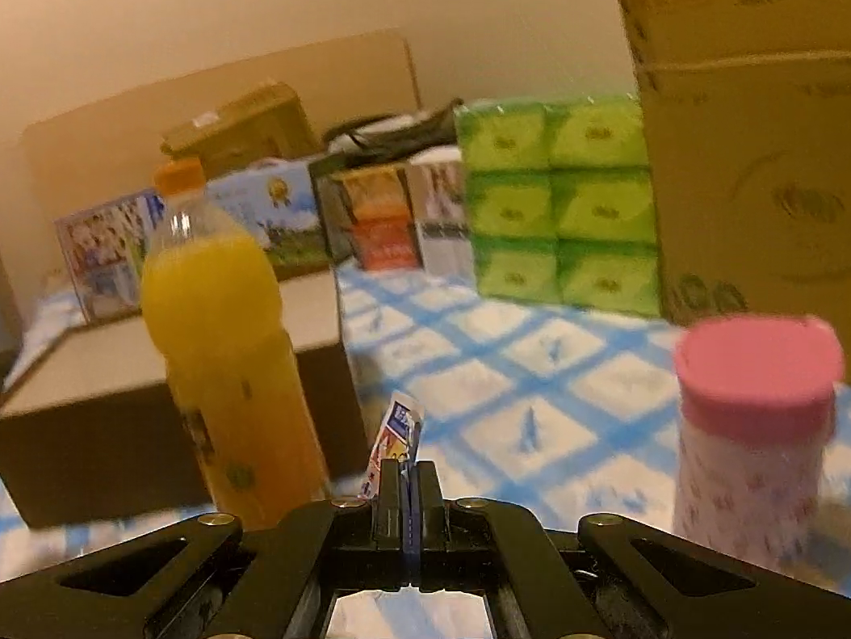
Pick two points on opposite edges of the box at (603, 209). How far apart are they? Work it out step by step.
Actual span ≈ 7.9 cm
Opposite edges: (603, 170), (603, 241)
Apparent span = 241 − 170 = 71 px
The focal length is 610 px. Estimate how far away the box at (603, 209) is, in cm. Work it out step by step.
Distance from the camera = focal length × actual span / apparent span = 610 × 7.9 / 71 = 67.9 cm
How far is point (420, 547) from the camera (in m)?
0.09
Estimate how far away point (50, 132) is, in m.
1.58
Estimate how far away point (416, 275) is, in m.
0.93
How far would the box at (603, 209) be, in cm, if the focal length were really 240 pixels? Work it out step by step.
Distance from the camera = focal length × actual span / apparent span = 240 × 7.9 / 71 = 26.7 cm
